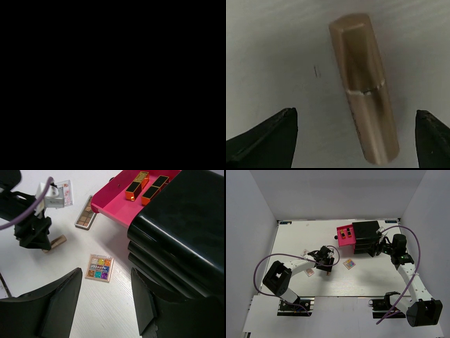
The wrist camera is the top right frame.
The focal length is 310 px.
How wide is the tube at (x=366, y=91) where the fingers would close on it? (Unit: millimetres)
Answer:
20 mm
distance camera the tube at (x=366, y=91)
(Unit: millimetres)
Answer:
151 mm
